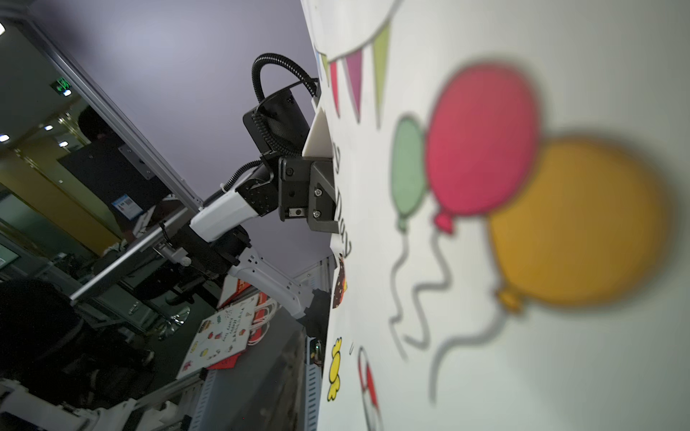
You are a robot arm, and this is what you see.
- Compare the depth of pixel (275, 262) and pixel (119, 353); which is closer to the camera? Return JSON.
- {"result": "pixel (275, 262)"}
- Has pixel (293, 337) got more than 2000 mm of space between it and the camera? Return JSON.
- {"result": false}
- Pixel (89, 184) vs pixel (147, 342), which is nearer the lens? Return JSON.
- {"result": "pixel (89, 184)"}
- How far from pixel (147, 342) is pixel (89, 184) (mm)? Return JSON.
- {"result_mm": 2889}
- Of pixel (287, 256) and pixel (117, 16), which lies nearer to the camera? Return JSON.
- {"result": "pixel (117, 16)"}
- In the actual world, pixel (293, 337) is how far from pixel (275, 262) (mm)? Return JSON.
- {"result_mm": 280}
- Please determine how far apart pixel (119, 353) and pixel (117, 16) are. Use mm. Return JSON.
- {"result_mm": 2910}
